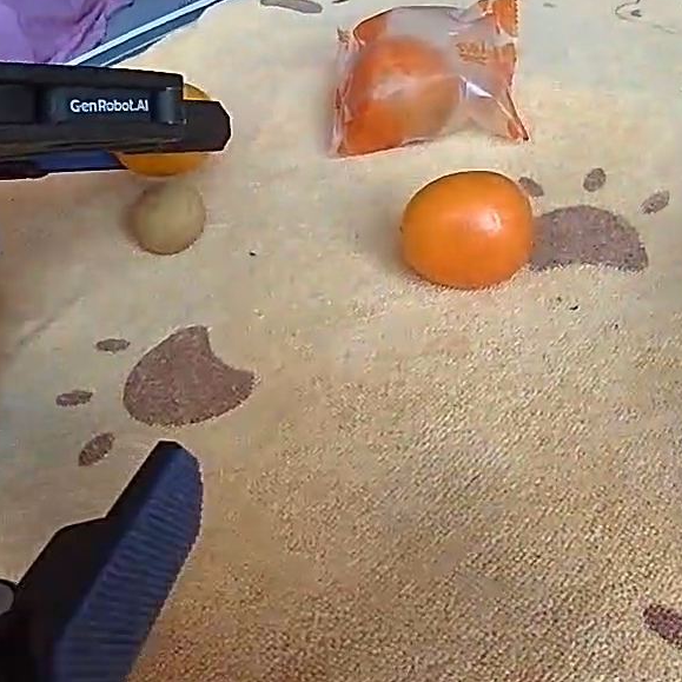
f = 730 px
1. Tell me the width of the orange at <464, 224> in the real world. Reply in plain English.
That'd be about 41 millimetres.
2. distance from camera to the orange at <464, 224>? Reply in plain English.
The orange at <464, 224> sits about 220 millimetres away.
